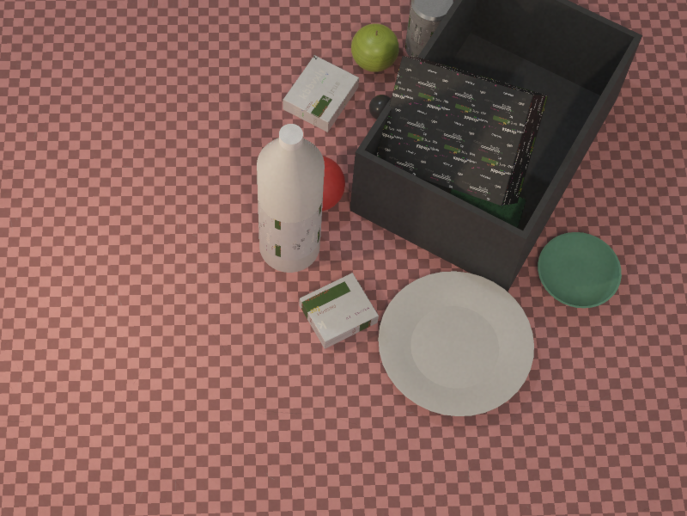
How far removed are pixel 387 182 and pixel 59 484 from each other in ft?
1.966

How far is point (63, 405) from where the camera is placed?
6.198 feet

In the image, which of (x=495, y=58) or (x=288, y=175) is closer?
(x=288, y=175)

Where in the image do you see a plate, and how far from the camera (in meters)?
(456, 343), 1.948 meters

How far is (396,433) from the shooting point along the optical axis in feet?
6.205

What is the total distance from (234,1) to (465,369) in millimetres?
706

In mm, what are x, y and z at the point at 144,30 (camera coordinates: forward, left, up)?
(2162, 310, 354)

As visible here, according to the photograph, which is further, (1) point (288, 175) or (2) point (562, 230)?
(2) point (562, 230)

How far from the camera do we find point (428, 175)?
6.237ft

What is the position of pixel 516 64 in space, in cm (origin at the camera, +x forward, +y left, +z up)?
(215.9, -26.9, 30.2)

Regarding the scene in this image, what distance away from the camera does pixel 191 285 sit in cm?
197.5

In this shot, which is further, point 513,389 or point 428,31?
point 428,31

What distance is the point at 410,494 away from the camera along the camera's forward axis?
185.4 cm

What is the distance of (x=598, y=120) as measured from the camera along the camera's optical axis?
2.012 m

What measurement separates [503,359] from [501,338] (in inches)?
1.24

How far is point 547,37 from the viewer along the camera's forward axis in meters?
2.090

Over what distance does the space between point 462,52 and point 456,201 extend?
394 mm

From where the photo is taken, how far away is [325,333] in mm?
1922
